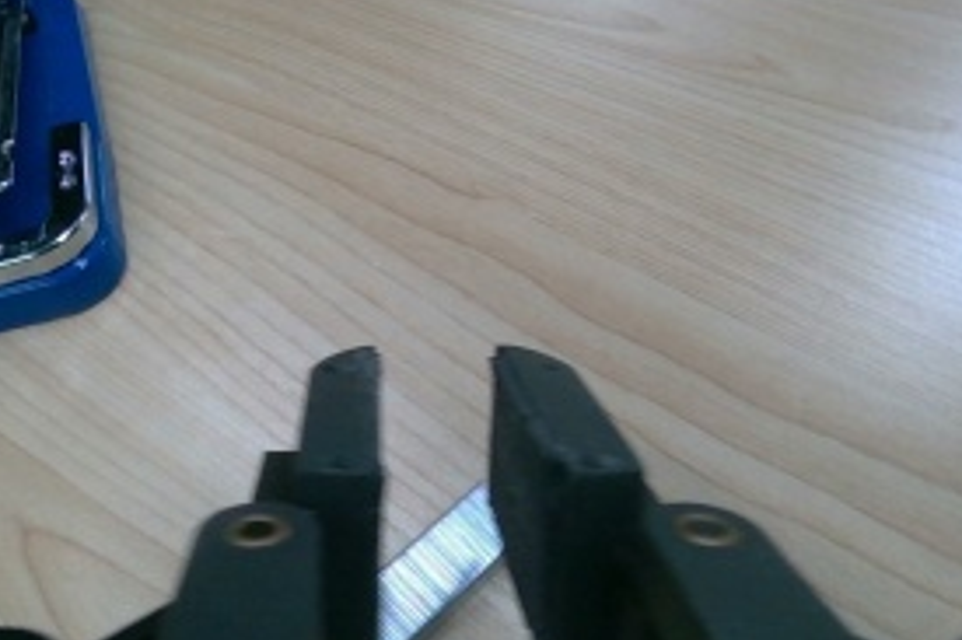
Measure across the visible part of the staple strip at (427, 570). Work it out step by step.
Real size ~ 1.2 cm
Endpoints: (406, 549), (455, 599)
Size in pixels = sqrt((455 - 406)**2 + (599 - 549)**2) = 70 px
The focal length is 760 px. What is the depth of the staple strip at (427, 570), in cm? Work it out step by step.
Depth = focal length * real size / size in pixels = 760 * 1.2 / 70 = 13.0 cm
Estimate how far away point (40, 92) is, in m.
0.207
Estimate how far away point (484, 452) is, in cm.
15.0
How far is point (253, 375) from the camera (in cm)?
16.5
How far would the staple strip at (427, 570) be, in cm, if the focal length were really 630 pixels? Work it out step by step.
Depth = focal length * real size / size in pixels = 630 * 1.2 / 70 = 10.8 cm
